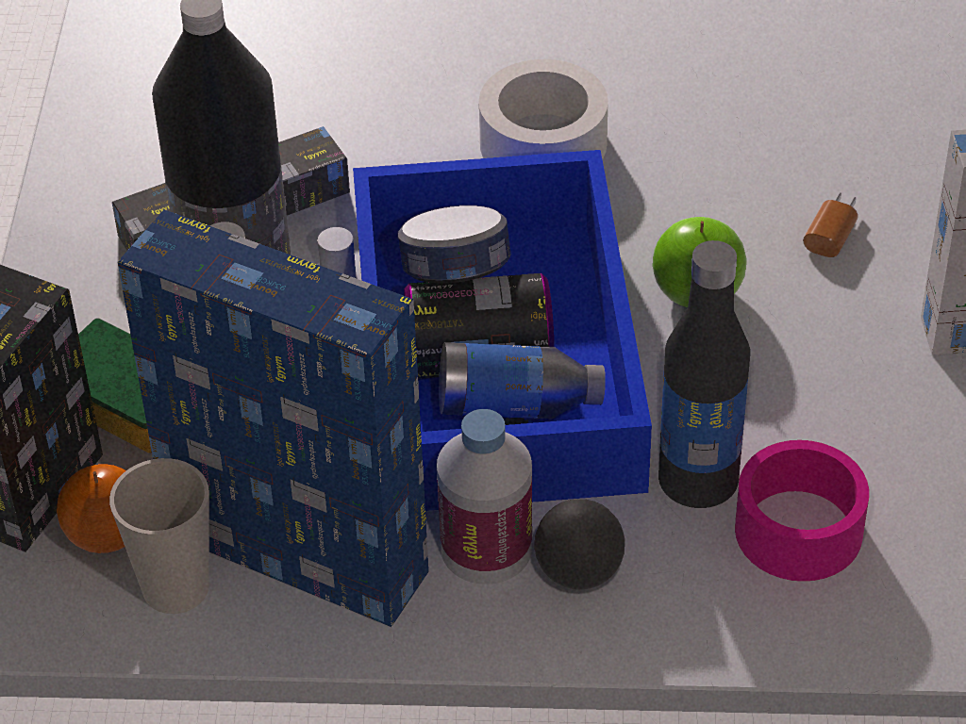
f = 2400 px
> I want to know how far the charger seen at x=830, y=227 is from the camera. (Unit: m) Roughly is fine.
1.9
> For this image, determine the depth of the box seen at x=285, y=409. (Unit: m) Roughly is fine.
1.6
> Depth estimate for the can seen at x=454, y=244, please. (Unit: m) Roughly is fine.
1.8
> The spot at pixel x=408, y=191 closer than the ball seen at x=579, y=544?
no
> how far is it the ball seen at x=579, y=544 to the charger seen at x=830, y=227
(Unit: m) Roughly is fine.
0.4
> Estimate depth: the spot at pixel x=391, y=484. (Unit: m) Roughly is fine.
1.6
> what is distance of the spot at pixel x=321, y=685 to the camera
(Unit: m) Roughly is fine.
1.7
